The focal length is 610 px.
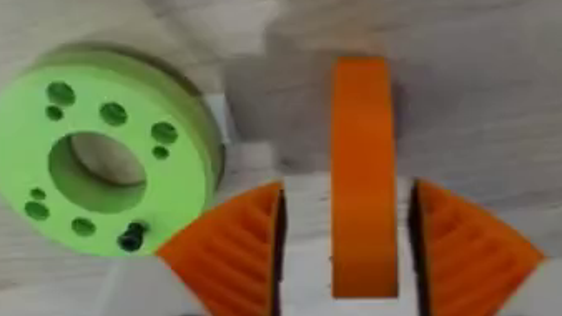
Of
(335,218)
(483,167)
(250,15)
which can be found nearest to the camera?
(335,218)

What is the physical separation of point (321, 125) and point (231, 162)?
0.139 ft

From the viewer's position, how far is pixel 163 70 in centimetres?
24.2

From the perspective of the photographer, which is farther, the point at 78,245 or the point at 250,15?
the point at 78,245

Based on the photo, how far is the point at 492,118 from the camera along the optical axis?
238 millimetres

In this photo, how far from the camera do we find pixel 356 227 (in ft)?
0.579

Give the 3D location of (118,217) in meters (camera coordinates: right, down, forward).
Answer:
(-0.066, 0.024, 0.256)

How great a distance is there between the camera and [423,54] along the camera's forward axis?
0.746ft

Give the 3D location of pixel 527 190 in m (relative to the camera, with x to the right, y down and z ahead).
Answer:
(0.106, 0.014, 0.253)

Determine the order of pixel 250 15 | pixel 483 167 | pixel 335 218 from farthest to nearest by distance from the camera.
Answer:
pixel 483 167 → pixel 250 15 → pixel 335 218

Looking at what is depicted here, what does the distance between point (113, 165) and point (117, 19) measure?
0.064m

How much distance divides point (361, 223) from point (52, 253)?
18.0cm

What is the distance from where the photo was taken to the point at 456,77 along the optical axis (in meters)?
0.231

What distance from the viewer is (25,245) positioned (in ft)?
0.972

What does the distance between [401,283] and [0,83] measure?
193 millimetres

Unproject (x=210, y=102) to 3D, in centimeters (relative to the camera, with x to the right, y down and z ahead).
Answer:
(-2.8, -2.2, 24.6)

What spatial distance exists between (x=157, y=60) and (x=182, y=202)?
0.056 metres

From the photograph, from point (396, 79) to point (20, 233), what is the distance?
0.611ft

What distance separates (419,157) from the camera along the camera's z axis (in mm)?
250

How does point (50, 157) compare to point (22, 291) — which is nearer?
point (50, 157)

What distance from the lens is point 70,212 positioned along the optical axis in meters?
0.257

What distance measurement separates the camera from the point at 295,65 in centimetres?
23.6

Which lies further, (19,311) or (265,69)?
(19,311)
